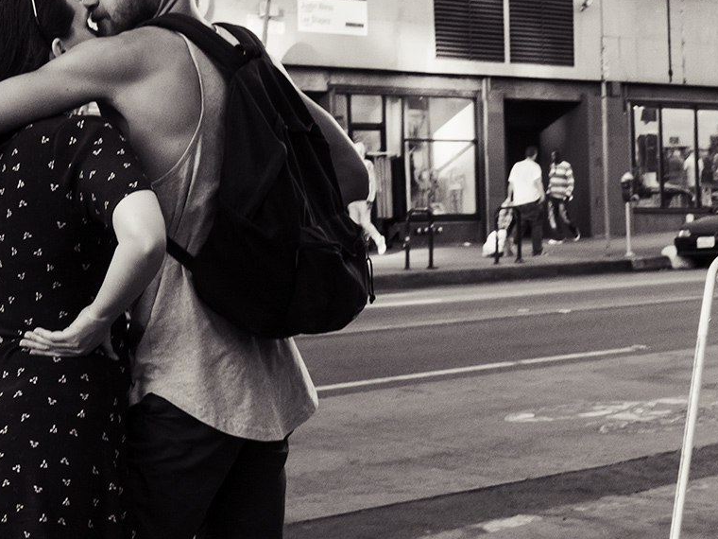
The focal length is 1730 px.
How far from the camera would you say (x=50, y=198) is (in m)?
3.31

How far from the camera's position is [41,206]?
3.31 m

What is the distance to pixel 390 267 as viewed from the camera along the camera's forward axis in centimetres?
2779

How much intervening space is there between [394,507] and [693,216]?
3271 centimetres

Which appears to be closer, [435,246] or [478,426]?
[478,426]

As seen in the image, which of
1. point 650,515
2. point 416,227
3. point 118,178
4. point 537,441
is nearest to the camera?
point 118,178

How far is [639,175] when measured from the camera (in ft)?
124

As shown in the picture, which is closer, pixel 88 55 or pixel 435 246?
pixel 88 55

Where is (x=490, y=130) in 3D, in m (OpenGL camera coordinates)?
(2.61, 2.77, -34.56)

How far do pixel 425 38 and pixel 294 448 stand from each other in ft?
80.8

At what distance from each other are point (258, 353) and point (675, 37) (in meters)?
36.0

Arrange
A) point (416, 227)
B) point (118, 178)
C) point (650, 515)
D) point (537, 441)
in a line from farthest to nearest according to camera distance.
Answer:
point (416, 227) > point (537, 441) > point (650, 515) > point (118, 178)

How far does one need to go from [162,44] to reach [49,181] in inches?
14.9

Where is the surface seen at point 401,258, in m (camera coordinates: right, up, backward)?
(0.74, 0.19, -29.98)

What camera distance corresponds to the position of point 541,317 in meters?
17.3

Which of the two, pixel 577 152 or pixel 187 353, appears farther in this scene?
pixel 577 152

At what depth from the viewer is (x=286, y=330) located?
3.52 meters

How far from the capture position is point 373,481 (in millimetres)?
8254

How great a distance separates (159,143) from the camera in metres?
3.48

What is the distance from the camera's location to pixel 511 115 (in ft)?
120

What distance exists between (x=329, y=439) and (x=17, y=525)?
6211 millimetres

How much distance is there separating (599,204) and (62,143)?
34.0m

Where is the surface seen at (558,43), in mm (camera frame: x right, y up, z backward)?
(4121, 4674, -35953)
